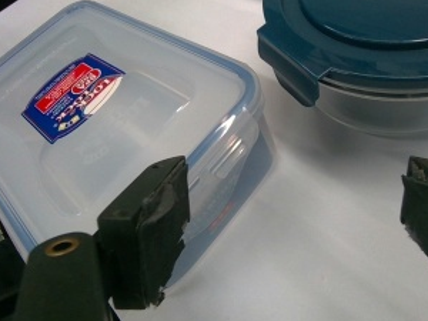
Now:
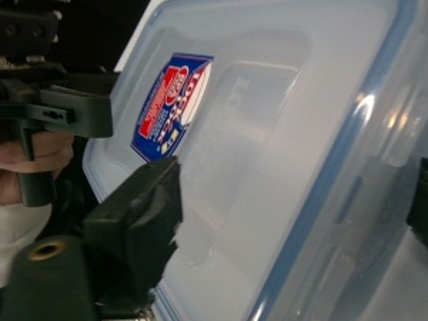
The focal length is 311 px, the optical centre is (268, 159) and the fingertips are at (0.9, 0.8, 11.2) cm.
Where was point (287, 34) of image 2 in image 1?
[185, 81]
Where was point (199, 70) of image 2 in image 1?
[110, 78]
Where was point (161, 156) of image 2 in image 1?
[57, 132]
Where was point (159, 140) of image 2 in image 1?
[57, 119]
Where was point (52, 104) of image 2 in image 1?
out of view
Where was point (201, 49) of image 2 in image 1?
[116, 62]
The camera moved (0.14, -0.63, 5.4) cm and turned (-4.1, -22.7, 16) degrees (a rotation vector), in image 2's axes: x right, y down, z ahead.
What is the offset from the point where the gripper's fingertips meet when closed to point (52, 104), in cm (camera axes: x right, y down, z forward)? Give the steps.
Same point in image 1: out of view, so can't triangulate
Depth ≈ 17.1 cm
Right of the camera = (x - centre x) · depth / focal length = (52 - 268) · 17.1 / 311 = -11.9 cm
Down from the camera = (y - centre y) · depth / focal length = (104 - 159) · 17.1 / 311 = -3.0 cm
From the fingertips = (right, down, depth) - fingertips = (-11.9, -3.0, 17.1) - (0.9, 0.8, 11.2) = (-12.8, -3.8, 5.9) cm
Would the fingertips close on that exact spot? no
